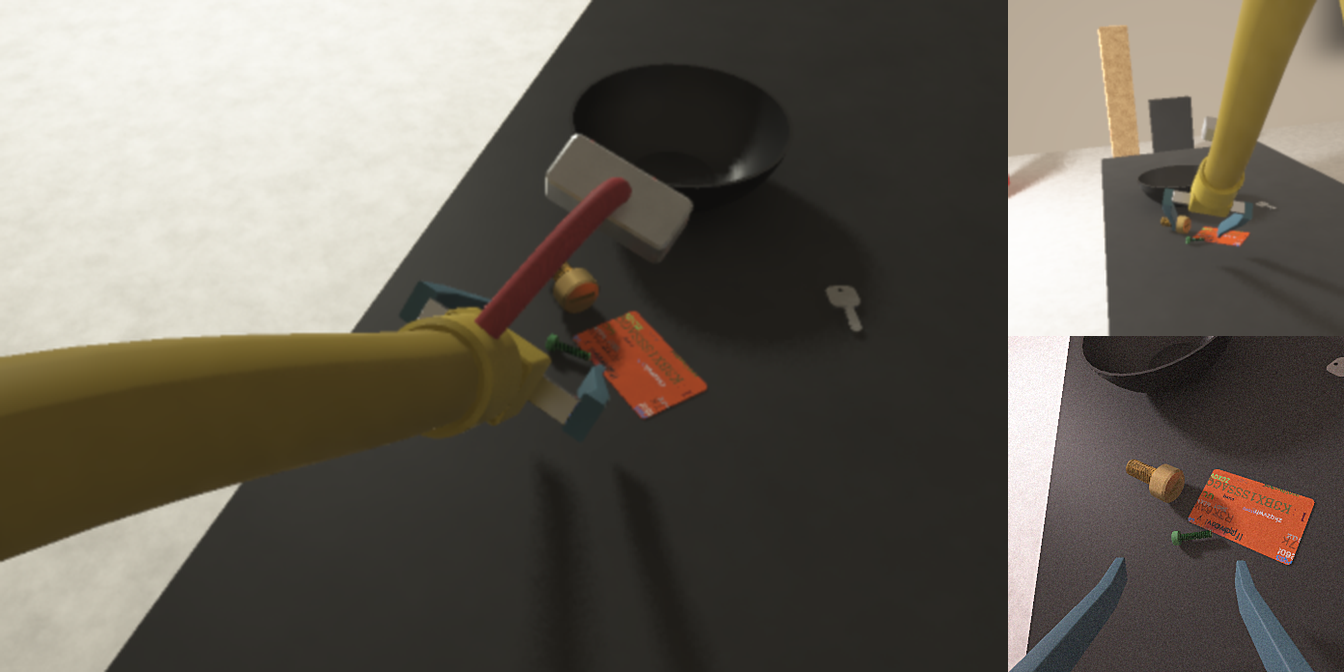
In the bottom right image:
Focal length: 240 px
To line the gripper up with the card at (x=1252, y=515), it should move 53 millimeters to the right and 12 millimeters up.
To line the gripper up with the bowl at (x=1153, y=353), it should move 52 millimeters to the left and 149 millimeters up.
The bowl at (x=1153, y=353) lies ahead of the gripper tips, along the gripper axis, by 237 millimeters.
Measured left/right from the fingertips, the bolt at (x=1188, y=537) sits 2 millimeters to the right.
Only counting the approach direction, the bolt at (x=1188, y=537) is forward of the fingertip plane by 43 millimeters.
